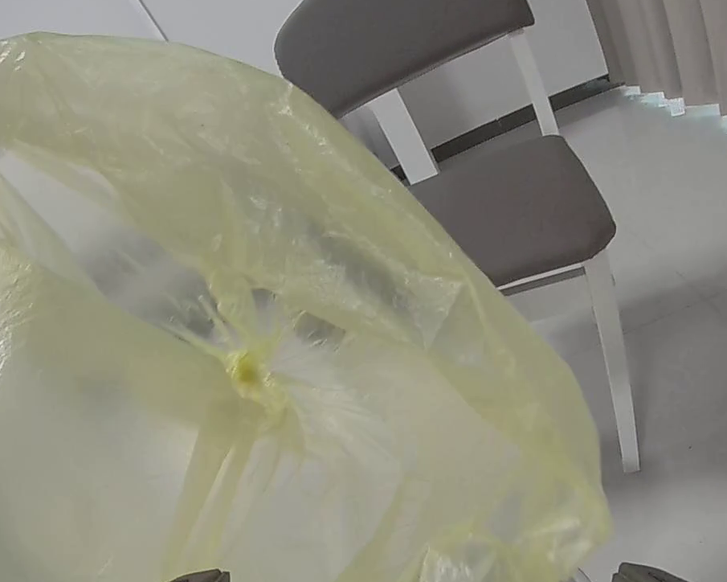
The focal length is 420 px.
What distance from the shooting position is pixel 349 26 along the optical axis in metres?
0.609

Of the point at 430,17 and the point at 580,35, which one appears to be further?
the point at 580,35

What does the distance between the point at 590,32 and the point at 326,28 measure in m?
2.034

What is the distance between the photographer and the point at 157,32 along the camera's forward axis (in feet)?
6.658

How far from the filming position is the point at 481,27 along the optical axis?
556 mm

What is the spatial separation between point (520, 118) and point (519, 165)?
6.361ft

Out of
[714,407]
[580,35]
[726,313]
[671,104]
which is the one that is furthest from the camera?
[580,35]

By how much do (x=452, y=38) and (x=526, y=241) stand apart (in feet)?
1.282

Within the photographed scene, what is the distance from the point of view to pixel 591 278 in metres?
0.373

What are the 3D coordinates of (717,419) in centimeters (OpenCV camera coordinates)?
(56.6, 18.4, 50.0)

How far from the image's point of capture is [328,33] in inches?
24.52

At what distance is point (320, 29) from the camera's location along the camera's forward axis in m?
0.625

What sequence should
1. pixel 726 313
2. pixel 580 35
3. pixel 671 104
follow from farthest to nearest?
pixel 580 35
pixel 671 104
pixel 726 313

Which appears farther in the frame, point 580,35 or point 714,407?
point 580,35

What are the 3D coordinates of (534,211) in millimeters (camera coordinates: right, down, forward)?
(172, -85, 407)

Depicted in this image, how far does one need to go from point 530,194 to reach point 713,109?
1597mm

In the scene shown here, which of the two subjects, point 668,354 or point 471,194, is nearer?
point 471,194

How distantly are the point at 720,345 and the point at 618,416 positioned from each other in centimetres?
35.2

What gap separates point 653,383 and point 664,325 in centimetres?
15.3

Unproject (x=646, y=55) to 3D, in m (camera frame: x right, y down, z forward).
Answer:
(1.215, -1.122, 1.531)

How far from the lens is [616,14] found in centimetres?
160.9

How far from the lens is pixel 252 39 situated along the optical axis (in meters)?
2.054

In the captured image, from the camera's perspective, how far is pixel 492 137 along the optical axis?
2251 mm
